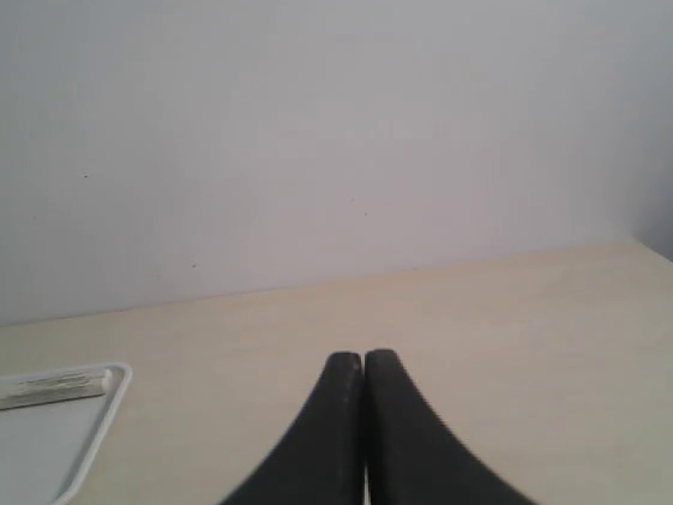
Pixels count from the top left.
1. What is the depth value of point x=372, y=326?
618 mm
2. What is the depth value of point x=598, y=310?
588 mm
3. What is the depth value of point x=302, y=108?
644 mm
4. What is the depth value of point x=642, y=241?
759 mm
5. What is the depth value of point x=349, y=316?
646 mm
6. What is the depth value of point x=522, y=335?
560 mm
